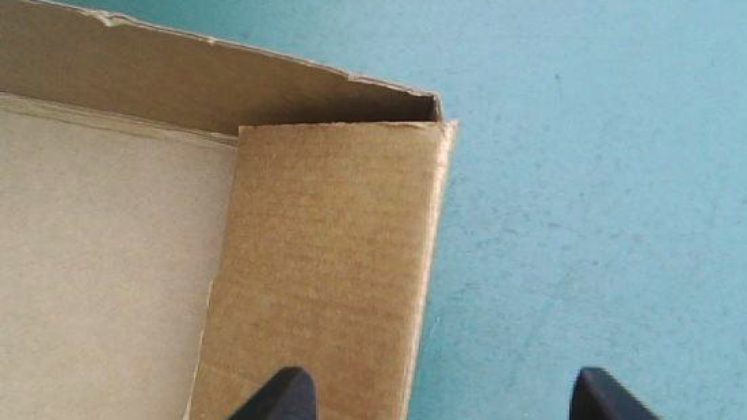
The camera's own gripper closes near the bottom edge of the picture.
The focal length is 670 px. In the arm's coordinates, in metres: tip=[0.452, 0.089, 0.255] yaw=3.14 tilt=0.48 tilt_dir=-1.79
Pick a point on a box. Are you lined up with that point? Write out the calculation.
Box: at (221, 206)
Spot straight below the gripper: (414, 384)
Error right in the image ≈ -0.071 m
Error up in the image ≈ 0.061 m
Image right, in the arm's axes = (cos(yaw), sin(yaw)) = (cos(3.14), sin(3.14)) = (-1.000, 0.002)
Image up, in the arm's axes = (-sin(yaw), cos(yaw)) = (-0.002, -1.000)
Move = error right · image right + error up · image up = -0.071 · (-1.000, 0.002) + 0.061 · (-0.002, -1.000) = (0.071, -0.061) m
New position = tip + move = (0.452, 0.089) + (0.071, -0.061) = (0.523, 0.028) m
Distance to move = √(0.071² + (-0.061)²) = 0.094 m
Lined up (within 0.02 m)? 0.094 ≥ 0.02, so no
